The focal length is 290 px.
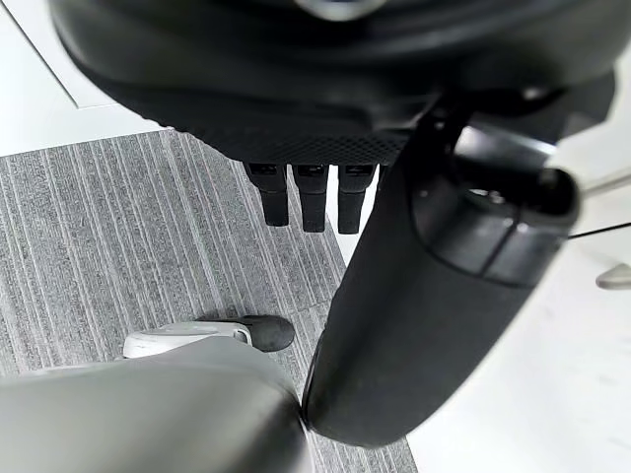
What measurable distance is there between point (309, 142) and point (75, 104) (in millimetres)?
581

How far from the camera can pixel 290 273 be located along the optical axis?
606 millimetres

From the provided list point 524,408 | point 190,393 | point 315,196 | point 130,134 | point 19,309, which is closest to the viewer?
point 190,393

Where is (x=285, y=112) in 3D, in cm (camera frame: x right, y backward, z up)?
(-0.8, -5.0, 2.3)

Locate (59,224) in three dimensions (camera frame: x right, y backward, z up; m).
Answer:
(-0.474, -0.510, 0.048)

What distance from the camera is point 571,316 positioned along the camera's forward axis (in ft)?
0.768

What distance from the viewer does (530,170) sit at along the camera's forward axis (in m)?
0.042

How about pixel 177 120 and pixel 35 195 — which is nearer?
pixel 177 120

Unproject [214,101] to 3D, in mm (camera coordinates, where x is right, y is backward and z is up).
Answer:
(-19, -49, 25)

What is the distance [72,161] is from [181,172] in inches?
7.23

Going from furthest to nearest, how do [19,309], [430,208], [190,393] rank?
[19,309] > [190,393] > [430,208]

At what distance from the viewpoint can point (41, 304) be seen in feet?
1.586

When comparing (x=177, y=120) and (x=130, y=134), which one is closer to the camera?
(x=177, y=120)

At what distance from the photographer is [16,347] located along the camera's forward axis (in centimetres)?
46.4

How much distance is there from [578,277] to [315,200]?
0.208 m

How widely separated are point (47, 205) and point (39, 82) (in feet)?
0.710

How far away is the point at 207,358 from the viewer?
0.348 ft

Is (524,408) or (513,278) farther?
(524,408)

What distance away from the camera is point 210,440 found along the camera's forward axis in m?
0.070

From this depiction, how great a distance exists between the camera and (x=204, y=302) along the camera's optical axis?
55.1 cm

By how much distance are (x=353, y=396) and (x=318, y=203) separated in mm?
114

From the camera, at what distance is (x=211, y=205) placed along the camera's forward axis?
0.585 m

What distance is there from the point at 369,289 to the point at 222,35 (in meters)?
0.041
